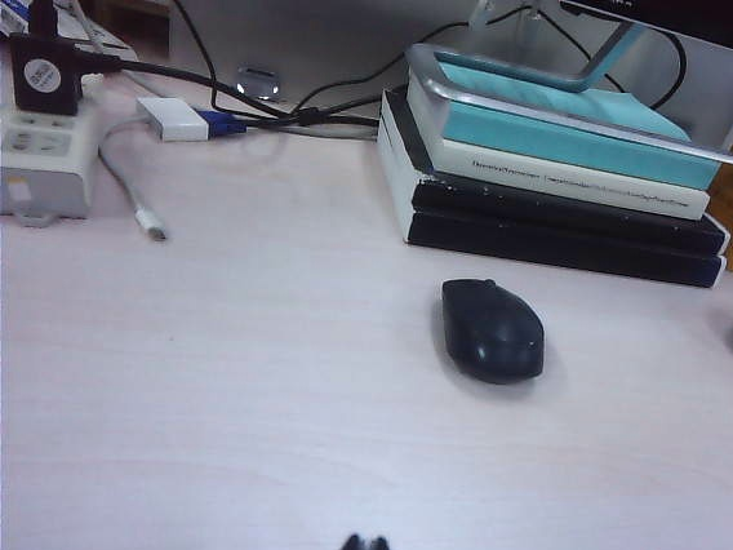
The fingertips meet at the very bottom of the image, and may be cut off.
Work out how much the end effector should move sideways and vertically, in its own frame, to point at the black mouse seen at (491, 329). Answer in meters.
right by 0.046m, down by 0.093m
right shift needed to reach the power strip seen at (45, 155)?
no
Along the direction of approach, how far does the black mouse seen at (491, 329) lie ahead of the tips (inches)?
8.9in
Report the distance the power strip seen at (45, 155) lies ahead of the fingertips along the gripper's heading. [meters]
0.289m
